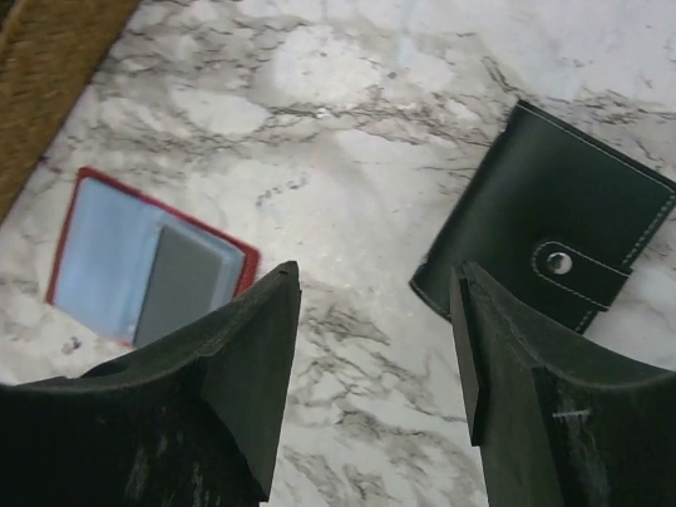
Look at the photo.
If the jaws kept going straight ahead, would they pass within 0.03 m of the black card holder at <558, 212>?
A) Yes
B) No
B
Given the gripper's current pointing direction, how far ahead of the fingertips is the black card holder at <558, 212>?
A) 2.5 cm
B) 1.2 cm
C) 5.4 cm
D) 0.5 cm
C
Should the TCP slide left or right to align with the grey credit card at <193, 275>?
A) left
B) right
A
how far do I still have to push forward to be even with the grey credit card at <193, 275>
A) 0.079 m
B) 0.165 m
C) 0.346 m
A
